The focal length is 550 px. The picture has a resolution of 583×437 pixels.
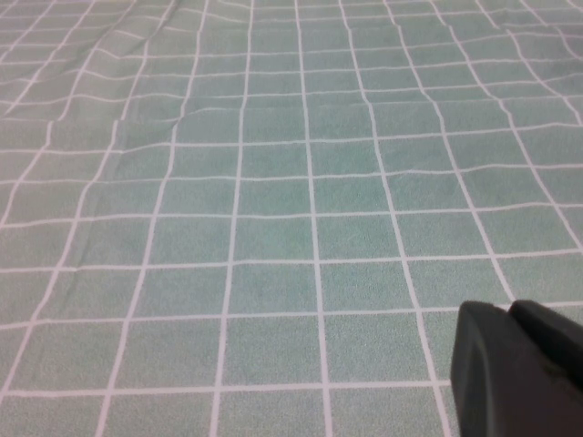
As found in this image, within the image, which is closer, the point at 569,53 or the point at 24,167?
the point at 24,167

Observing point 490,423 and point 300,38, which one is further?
point 300,38

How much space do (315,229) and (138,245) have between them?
103mm

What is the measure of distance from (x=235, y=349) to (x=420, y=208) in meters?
0.14

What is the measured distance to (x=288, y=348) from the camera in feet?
0.85

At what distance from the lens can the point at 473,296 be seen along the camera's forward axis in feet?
0.91

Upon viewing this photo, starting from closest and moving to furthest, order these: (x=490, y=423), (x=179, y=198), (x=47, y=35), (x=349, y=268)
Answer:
(x=490, y=423), (x=349, y=268), (x=179, y=198), (x=47, y=35)

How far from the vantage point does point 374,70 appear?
0.47 meters

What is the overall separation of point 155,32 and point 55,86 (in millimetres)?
122

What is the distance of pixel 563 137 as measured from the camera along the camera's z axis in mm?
378

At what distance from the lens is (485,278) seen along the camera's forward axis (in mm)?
288

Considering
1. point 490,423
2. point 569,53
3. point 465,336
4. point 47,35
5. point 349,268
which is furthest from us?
point 47,35

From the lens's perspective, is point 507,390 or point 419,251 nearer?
point 507,390

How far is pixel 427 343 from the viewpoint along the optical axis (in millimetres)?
258

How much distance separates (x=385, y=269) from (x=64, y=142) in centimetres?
25.6

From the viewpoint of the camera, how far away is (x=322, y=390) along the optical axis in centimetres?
24.2

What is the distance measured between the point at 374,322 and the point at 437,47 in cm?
32.5

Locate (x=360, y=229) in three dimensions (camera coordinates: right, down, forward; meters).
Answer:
(0.042, 0.002, 0.321)

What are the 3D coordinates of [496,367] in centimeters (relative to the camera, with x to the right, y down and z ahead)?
(3.0, 2.1, 8.1)

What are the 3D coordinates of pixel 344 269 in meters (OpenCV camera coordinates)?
(0.031, 0.024, 0.297)

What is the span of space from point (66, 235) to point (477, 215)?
243mm

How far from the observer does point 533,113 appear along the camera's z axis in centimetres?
40.4

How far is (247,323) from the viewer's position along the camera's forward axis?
0.27m
